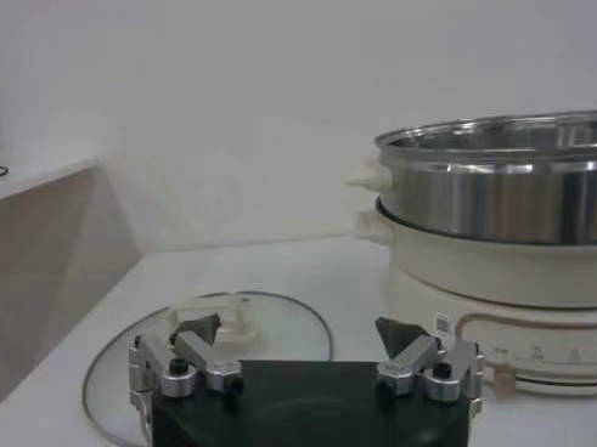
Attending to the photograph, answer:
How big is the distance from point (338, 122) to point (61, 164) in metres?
0.515

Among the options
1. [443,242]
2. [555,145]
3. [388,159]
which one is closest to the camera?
[443,242]

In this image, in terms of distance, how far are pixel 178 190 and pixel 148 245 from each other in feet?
0.454

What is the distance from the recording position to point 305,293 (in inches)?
23.54

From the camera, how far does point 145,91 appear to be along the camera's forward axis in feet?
2.411

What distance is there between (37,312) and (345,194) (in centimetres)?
73.5

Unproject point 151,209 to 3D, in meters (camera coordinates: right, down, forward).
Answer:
(-0.297, -0.028, 0.797)

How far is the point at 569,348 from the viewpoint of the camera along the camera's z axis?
34.2 cm

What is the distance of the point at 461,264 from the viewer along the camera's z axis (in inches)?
14.14

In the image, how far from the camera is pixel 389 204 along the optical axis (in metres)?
0.425

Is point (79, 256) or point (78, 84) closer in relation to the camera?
point (78, 84)

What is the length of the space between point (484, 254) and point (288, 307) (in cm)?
29.4

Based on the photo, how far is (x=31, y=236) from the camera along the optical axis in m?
0.825

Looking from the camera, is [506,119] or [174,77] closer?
[506,119]

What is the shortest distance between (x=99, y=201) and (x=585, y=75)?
93.0cm

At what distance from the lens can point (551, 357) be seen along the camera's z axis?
34.8 cm

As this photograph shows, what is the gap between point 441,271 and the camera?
37.8 cm

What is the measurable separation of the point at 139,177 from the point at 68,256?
0.809 ft

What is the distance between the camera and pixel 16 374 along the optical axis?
92.7 centimetres

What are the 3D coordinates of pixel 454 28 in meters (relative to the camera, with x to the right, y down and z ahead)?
(0.264, -0.331, 0.694)

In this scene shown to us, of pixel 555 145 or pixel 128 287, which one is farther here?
pixel 128 287

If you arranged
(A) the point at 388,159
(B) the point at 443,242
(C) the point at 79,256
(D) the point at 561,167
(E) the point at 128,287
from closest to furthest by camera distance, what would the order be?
(D) the point at 561,167
(B) the point at 443,242
(A) the point at 388,159
(E) the point at 128,287
(C) the point at 79,256

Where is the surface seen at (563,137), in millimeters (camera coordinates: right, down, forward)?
(328, -106, 509)
